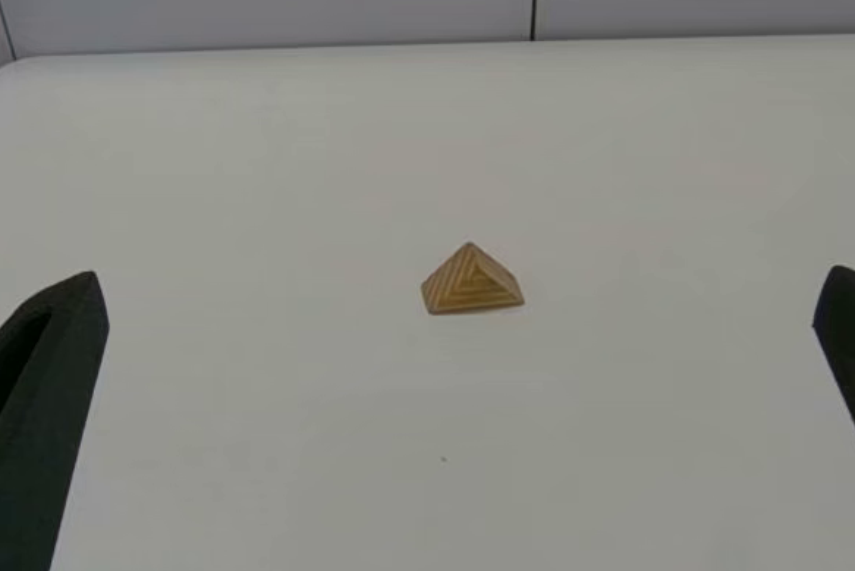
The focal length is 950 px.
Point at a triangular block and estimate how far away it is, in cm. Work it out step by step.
Location: (472, 285)
Endpoints: (424, 281), (509, 272)
Span in the image = √((509 - 424)² + (281 - 272)²) = 85 px
Actual span ≈ 4.2 cm
Distance = focal length · actual span / span in the image = 950 · 4.2 / 85 = 46.9 cm
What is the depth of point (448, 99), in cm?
64.0
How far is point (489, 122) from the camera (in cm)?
61.2
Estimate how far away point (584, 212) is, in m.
0.529
